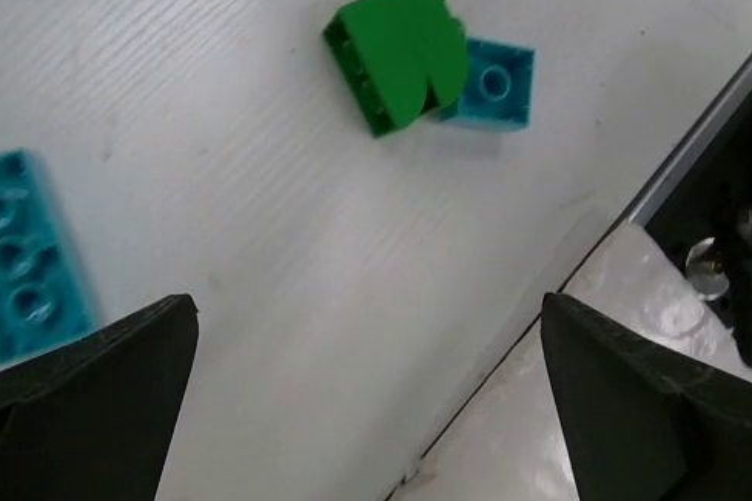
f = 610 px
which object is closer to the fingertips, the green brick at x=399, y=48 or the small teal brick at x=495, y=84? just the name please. The green brick.
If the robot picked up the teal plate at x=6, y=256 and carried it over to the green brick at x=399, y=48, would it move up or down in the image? Up.
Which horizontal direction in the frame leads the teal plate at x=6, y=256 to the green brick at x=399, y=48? Right.
